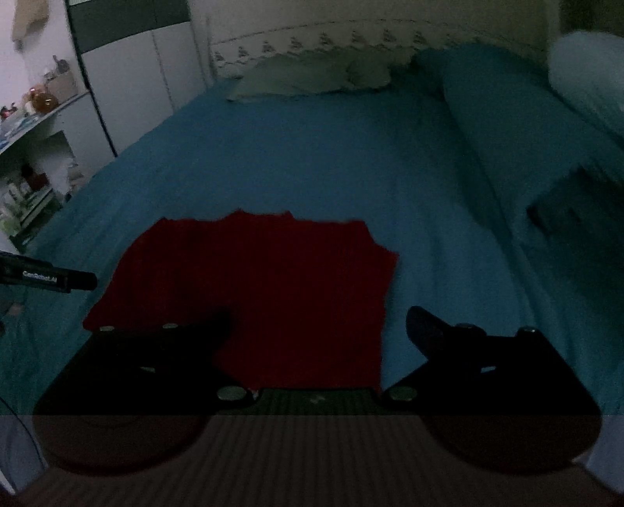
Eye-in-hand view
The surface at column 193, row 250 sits four hundred fifty-four millimetres from the camera.
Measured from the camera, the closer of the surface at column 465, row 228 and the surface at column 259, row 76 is the surface at column 465, row 228.
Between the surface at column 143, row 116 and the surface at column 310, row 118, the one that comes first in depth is the surface at column 310, row 118.
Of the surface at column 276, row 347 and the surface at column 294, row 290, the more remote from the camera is the surface at column 294, row 290.
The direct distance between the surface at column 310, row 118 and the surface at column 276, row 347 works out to six hundred eighty-five millimetres.
